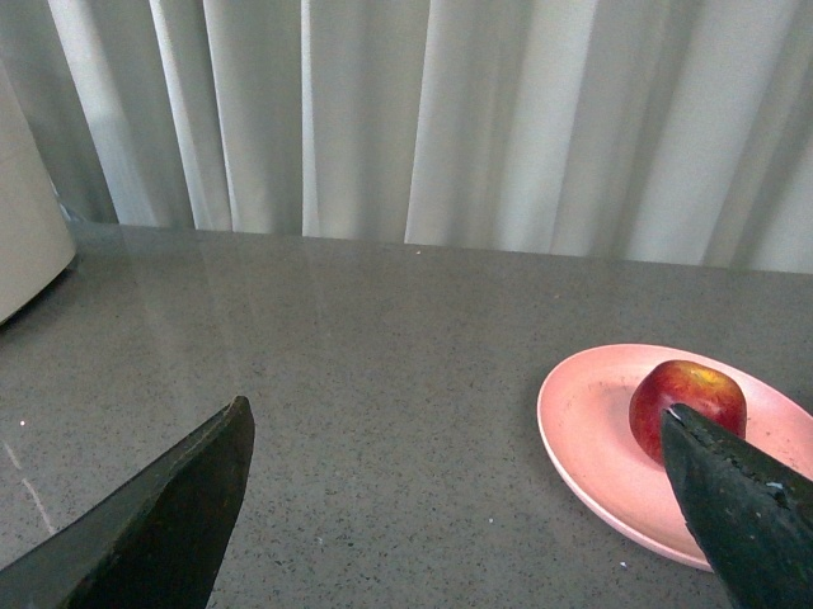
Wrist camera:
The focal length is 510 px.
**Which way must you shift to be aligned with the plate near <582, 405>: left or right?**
Right.

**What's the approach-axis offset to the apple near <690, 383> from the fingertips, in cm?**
21.4cm.

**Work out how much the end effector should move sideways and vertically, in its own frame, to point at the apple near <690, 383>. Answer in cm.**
Right by 19.9cm, down by 16.0cm.

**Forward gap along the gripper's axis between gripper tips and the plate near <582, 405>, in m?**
0.268m.

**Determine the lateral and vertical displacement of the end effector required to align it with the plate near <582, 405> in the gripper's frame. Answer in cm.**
Right by 14.8cm, down by 22.6cm.

